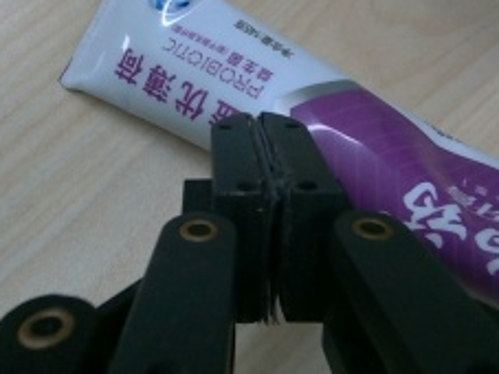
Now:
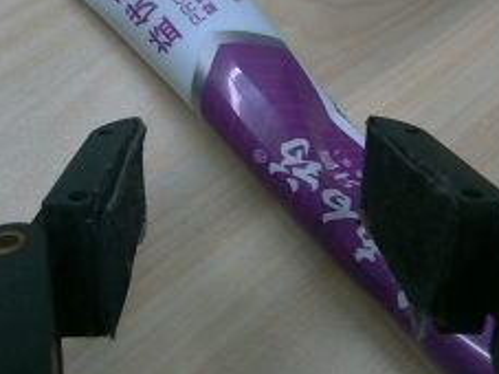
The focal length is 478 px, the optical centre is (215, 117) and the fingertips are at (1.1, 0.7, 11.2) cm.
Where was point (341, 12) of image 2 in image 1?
[455, 0]
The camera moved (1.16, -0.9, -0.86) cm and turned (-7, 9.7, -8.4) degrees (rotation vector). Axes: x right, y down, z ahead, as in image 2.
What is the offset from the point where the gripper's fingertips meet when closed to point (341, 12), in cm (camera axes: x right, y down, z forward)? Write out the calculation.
Match in image 1: (455, 0)
Lens distortion: small
With the camera's turn undone = (455, 0) rotated by (7, -9.7, 8.4) degrees = (385, -24)
Parallax in x = 385 - 341 = 44 px
Pixels from centre = 385 - 215 = 170 px
Depth = (focal length × move right - pixels from centre × move ahead) / parallax = (478 × 1.16 - 170 × (-0.86)) / 44 = (554.48 - (-146.2)) / 44 = 700.68 / 44 = 15.9 cm
Right of the camera = (x - centre x) × depth / focal length = (341 - 215) × 15.9 / 478 = 4.2 cm
Down from the camera = (y - centre y) × depth / focal length = (12 - 117) × 15.9 / 478 = -3.5 cm
From the fingertips = (right, down, depth) - fingertips = (4.2, -3.5, 15.9) - (1.1, 0.7, 11.2) = (3.1, -4.2, 4.7) cm
Would the fingertips close on that exact spot? no
